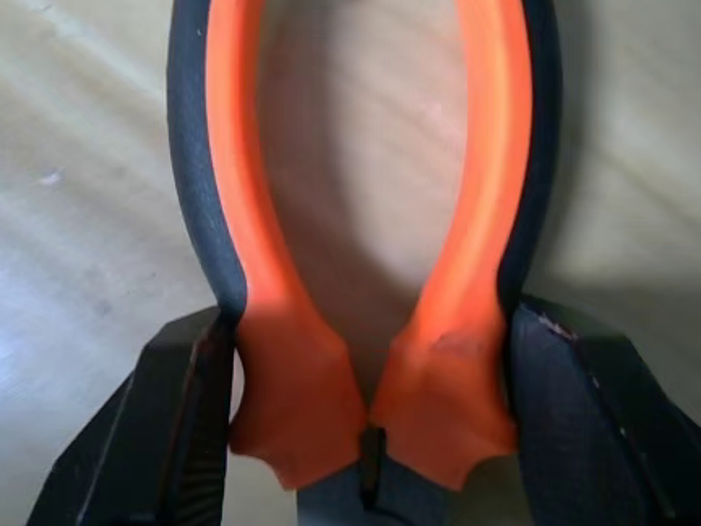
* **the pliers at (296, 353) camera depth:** 8.7 centimetres.
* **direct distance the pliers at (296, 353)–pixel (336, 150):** 3.7 centimetres.
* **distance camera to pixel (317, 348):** 8.7 centimetres.
